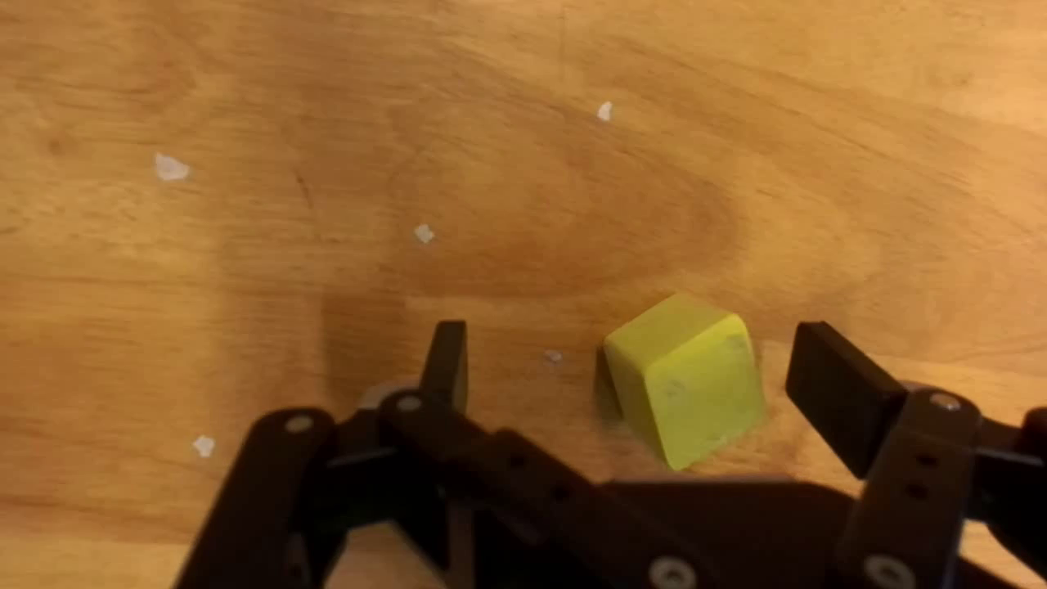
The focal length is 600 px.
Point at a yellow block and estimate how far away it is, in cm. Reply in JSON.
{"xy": [687, 384], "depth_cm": 15.7}
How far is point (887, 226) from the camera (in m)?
0.192
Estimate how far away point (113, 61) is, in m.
0.149
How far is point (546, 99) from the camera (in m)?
0.167
